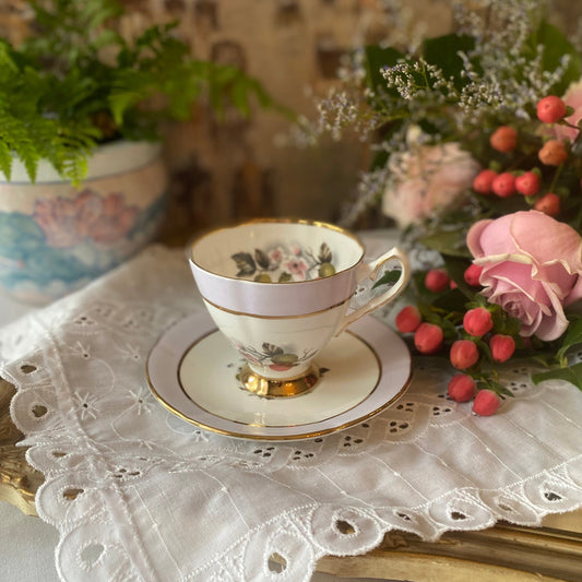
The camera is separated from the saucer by 0.484 m.
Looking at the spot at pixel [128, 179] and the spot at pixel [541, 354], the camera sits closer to the spot at pixel [541, 354].
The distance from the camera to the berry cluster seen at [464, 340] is 0.498 m.
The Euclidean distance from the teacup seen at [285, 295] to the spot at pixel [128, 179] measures 0.209 m.
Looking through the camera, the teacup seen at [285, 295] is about 0.465 m away.
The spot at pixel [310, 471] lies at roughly 0.457 m from the camera.
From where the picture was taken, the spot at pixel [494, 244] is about 0.497 m away.
